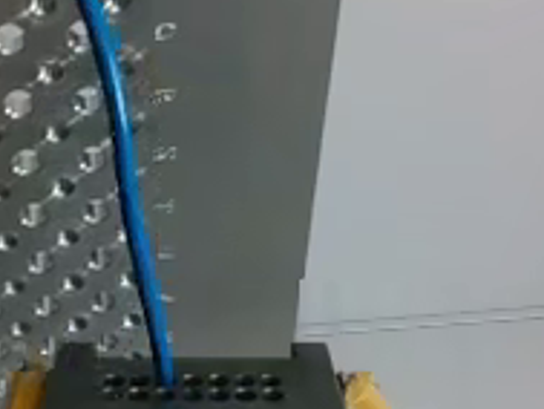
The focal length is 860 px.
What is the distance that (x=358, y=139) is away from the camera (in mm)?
1105

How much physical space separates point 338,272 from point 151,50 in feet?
3.287

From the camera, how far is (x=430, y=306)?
51.59 inches

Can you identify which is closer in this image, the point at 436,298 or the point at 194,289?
the point at 194,289

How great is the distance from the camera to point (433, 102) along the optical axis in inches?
43.20

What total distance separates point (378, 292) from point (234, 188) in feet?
3.324

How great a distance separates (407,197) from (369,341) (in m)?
0.227

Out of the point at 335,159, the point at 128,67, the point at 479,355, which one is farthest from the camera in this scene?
the point at 479,355

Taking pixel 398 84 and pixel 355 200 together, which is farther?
pixel 355 200

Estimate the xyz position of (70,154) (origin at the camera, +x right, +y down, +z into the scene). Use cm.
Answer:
(-6.1, -1.6, 26.1)

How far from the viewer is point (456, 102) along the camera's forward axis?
1104 mm

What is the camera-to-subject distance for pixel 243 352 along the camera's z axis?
12.92 inches

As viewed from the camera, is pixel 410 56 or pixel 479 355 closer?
pixel 410 56

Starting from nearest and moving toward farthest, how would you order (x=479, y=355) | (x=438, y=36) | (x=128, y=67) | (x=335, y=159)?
(x=128, y=67) < (x=438, y=36) < (x=335, y=159) < (x=479, y=355)

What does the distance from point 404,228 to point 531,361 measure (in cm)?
26.6

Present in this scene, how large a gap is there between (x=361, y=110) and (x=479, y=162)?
0.190 metres

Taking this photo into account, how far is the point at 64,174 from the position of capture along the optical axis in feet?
0.870

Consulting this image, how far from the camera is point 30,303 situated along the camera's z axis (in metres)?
0.292

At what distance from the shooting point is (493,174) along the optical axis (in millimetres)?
1183

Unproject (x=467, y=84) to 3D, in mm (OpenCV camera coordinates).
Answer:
(232, -141, 1093)

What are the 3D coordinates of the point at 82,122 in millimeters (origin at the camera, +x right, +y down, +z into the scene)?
(-56, -25, 256)

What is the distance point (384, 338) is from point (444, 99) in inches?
14.37

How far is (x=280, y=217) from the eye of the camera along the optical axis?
29.2 cm
